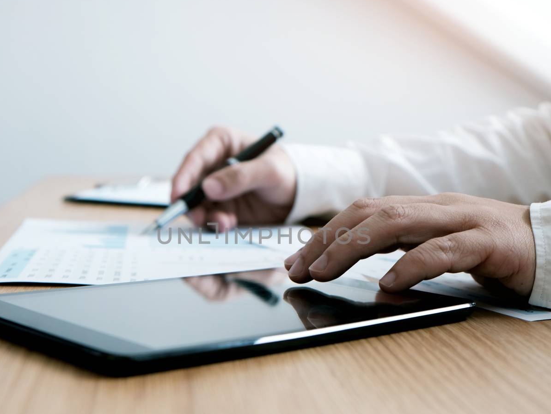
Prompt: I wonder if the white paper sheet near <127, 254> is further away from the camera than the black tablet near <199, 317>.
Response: Yes.

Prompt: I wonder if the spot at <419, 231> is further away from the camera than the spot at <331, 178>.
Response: No.

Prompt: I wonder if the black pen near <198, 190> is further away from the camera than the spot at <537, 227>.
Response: Yes.

